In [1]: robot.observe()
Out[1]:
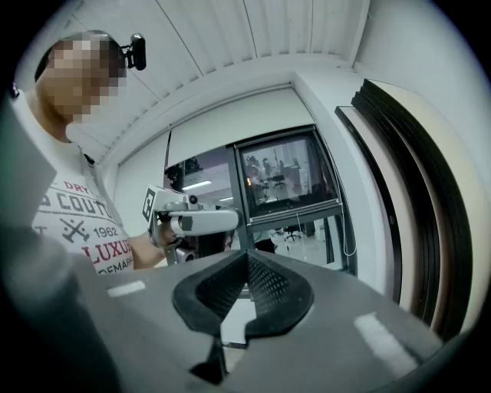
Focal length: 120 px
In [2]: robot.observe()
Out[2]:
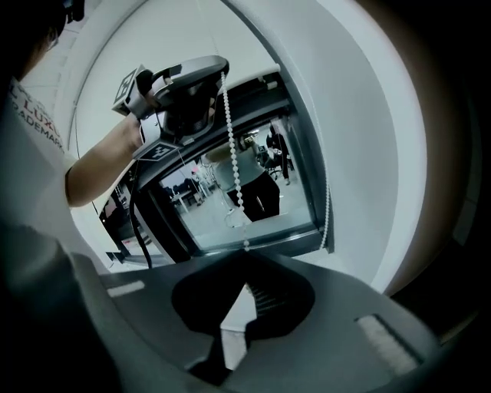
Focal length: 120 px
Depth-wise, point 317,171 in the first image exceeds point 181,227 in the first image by 80 centimeters.
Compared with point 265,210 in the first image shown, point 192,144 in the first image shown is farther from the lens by 24 centimeters.
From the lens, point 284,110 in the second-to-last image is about 106 centimeters away.
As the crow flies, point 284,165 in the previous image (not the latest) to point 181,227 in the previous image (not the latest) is 102 centimeters.
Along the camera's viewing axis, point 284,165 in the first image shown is 102 centimeters out.
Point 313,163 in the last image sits 37 centimeters from the camera.
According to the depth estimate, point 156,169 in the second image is 47 centimeters from the camera.
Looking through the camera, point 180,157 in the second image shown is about 43 centimeters away.
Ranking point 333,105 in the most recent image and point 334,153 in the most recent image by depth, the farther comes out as point 334,153 in the most recent image.
